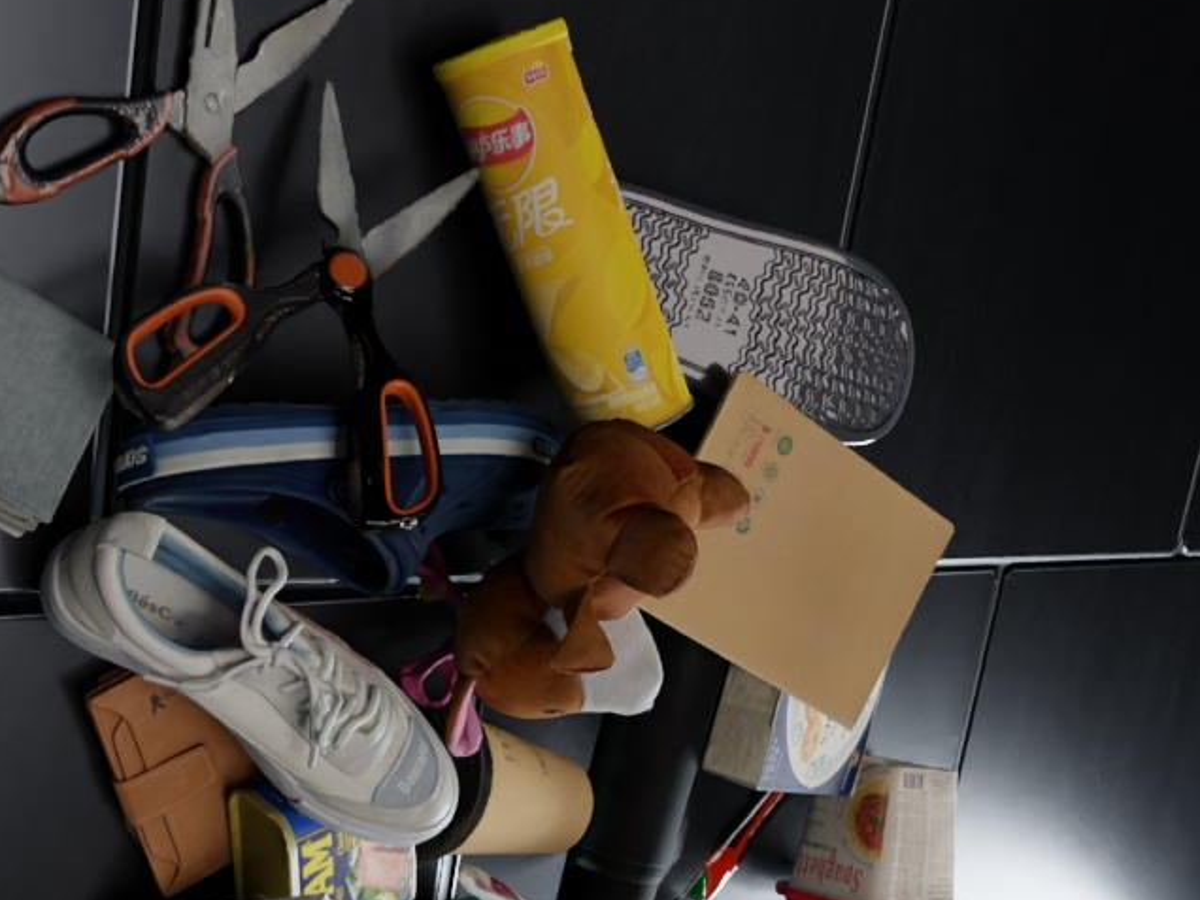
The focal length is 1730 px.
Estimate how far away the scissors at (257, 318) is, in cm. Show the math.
Edge pixels: (328, 81), (131, 410)
Real size across the line of sight: about 18.2 cm
Size in pixels = sqrt((328 - 131)^2 + (410 - 81)^2) = 383 px
Depth = focal length * real size / size in pixels = 1730 * 18.2 / 383 = 82.2 cm
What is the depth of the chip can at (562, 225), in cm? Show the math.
Edge pixels: (505, 37), (643, 426)
Real size across the line of sight: about 21.7 cm
Size in pixels = sqrt((643 - 505)^2 + (426 - 37)^2) = 413 px
Depth = focal length * real size / size in pixels = 1730 * 21.7 / 413 = 90.9 cm
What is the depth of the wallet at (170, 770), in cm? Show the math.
Edge pixels: (116, 671), (215, 874)
Real size across the line of sight: about 11.9 cm
Size in pixels = sqrt((215 - 116)^2 + (874 - 671)^2) = 226 px
Depth = focal length * real size / size in pixels = 1730 * 11.9 / 226 = 91.1 cm
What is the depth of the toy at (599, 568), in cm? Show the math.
Edge pixels: (684, 450), (449, 747)
Real size across the line of sight: about 19.8 cm
Size in pixels = sqrt((684 - 449)^2 + (747 - 450)^2) = 379 px
Depth = focal length * real size / size in pixels = 1730 * 19.8 / 379 = 90.4 cm
